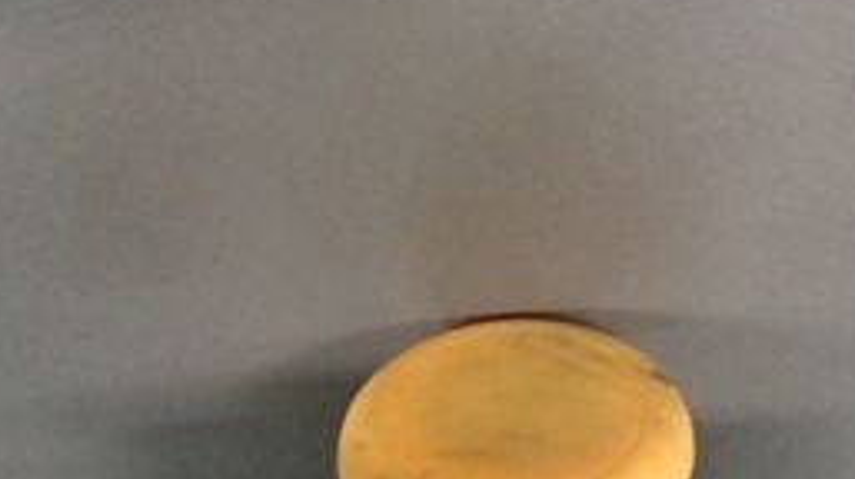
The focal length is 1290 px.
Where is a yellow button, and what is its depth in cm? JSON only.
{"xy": [517, 447], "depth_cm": 13.8}
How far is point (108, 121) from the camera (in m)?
0.149
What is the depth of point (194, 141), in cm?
14.9
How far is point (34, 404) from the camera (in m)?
0.162
